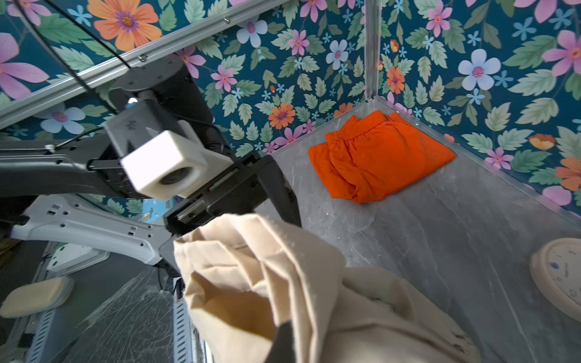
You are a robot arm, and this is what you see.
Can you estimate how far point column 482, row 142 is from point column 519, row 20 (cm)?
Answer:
26.1
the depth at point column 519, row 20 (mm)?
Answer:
371
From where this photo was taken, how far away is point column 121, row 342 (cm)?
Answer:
47.0
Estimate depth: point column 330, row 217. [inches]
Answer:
21.4
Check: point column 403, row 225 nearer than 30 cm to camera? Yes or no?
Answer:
no
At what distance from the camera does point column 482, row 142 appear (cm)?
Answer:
53.6
